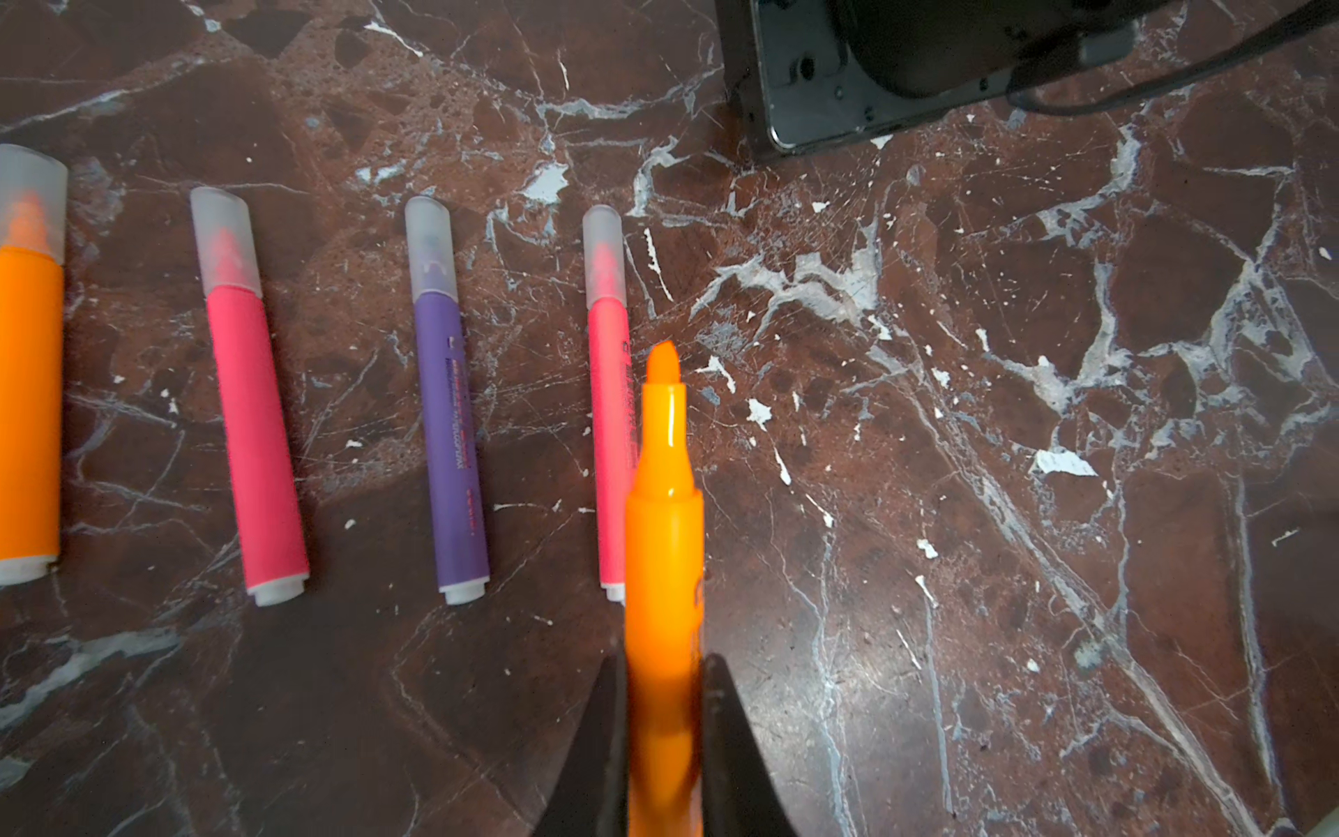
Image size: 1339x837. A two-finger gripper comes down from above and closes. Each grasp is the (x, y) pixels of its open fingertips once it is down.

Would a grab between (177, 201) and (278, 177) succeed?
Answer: No

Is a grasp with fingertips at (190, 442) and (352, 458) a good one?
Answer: Yes

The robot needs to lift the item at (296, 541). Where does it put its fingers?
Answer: [[206, 402], [315, 374]]

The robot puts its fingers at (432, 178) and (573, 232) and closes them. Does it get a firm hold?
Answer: No

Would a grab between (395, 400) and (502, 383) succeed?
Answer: Yes

